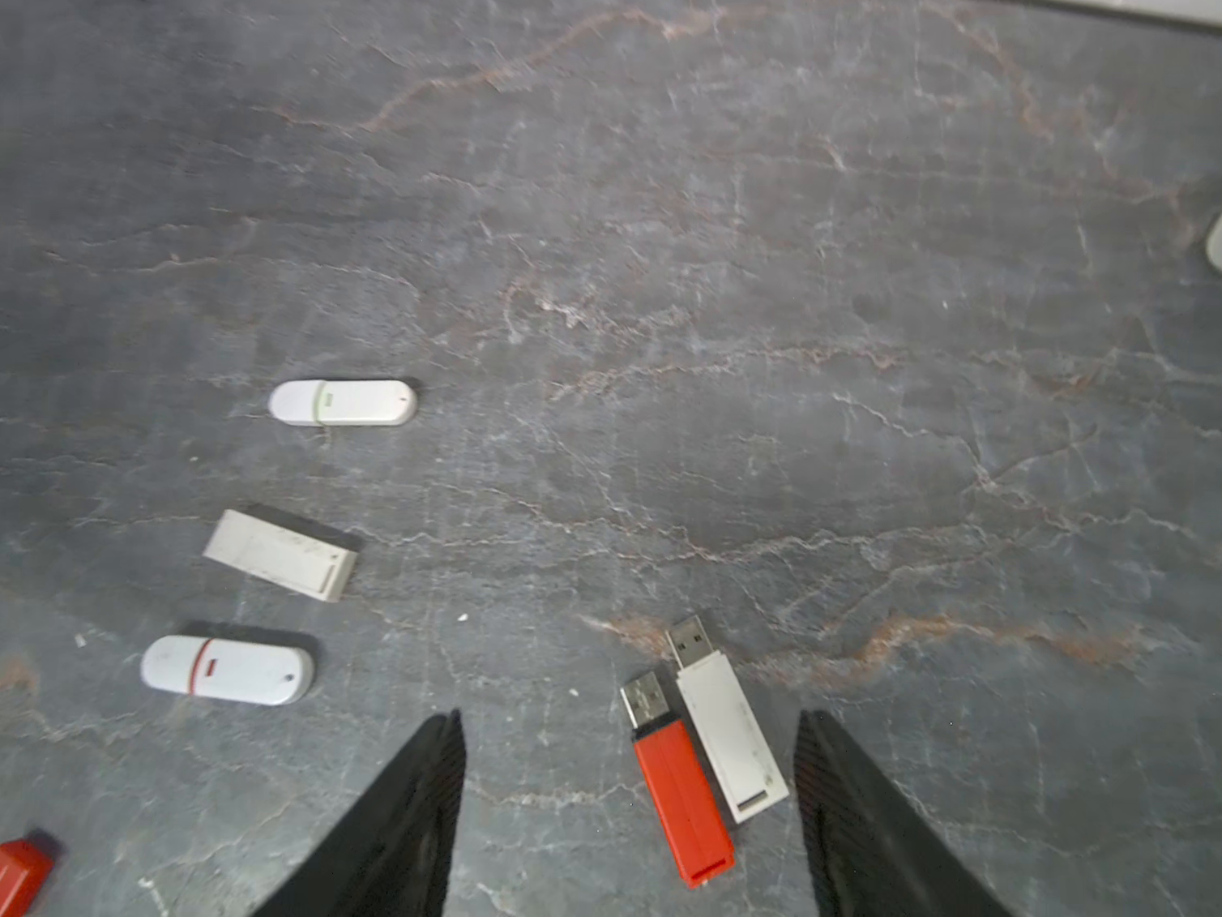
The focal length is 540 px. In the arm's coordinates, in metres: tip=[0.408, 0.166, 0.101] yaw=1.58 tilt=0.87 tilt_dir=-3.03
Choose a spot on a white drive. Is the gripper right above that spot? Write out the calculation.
White drive: pixel (731, 741)
Going straight down, the gripper lands at: (665, 711)
Error right in the picture: about 0.020 m
Error up in the picture: about -0.008 m
Picture right, in the arm's axes = (cos(yaw), sin(yaw)) = (cos(1.58), sin(1.58)) = (-0.009, 1.000)
Picture up, in the arm's axes = (-sin(yaw), cos(yaw)) = (-1.000, -0.009)
Move = error right * picture right + error up * picture up = 0.020 * (-0.009, 1.000) + (-0.008) * (-1.000, -0.009) = (0.008, 0.020) m
Goal = tip + move = (0.408, 0.166) + (0.008, 0.020) = (0.416, 0.186) m
Length of the move = sqrt(0.008^2 + 0.020^2) = 0.022 m
Lined up (within 0.02 m)? 0.022 >= 0.02, so no
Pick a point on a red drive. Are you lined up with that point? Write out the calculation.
Red drive: pixel (681, 803)
Going straight down, the gripper lands at: (665, 711)
Error right in the picture: about 0.005 m
Error up in the picture: about -0.023 m
Picture right, in the arm's axes = (cos(yaw), sin(yaw)) = (cos(1.58), sin(1.58)) = (-0.009, 1.000)
Picture up, in the arm's axes = (-sin(yaw), cos(yaw)) = (-1.000, -0.009)
Move = error right * picture right + error up * picture up = 0.005 * (-0.009, 1.000) + (-0.023) * (-1.000, -0.009) = (0.023, 0.005) m
Goal = tip + move = (0.408, 0.166) + (0.023, 0.005) = (0.431, 0.171) m
Length of the move = sqrt(0.023^2 + 0.005^2) = 0.024 m
Lined up (within 0.02 m)? 0.024 >= 0.02, so no
